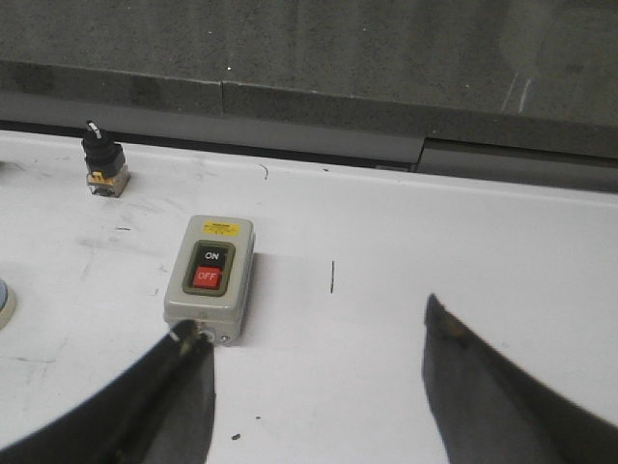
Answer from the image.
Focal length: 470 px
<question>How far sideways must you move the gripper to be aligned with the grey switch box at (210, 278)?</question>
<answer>Left by 0.077m</answer>
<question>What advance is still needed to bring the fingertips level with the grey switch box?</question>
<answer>0.225m</answer>
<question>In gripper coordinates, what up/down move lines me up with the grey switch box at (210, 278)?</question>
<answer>Down by 0.098m</answer>
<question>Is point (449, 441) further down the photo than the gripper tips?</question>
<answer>Yes</answer>
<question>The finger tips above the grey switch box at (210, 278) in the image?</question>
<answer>No</answer>
